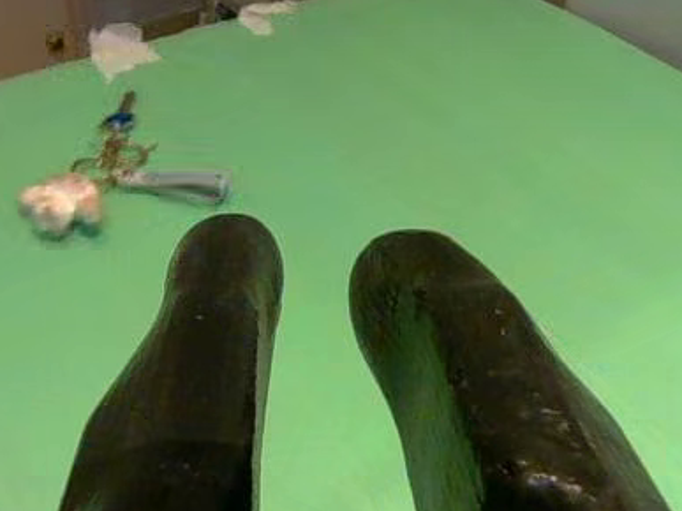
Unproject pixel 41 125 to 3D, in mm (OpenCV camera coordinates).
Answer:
(-193, -83, 437)

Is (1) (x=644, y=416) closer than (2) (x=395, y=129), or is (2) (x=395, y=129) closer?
(1) (x=644, y=416)

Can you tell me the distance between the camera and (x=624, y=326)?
1.247ft

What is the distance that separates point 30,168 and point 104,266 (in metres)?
0.099

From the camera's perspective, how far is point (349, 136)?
461mm

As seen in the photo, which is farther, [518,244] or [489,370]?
[518,244]

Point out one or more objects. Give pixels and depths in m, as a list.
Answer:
- pale fob (62, 205): 0.361 m

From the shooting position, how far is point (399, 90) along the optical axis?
19.97 inches

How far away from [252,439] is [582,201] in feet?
1.366

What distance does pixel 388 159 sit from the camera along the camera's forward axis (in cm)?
45.0

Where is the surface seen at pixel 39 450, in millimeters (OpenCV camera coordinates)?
(-125, 81, 289)

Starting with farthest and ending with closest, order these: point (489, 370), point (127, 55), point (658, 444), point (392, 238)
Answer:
point (127, 55)
point (658, 444)
point (392, 238)
point (489, 370)

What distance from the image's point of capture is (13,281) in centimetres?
34.7

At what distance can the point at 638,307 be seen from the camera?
391mm

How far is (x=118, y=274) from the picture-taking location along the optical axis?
35.8 centimetres

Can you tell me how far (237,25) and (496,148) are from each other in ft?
0.753

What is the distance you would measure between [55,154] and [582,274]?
0.315m

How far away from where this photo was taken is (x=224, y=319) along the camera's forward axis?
0.071 meters
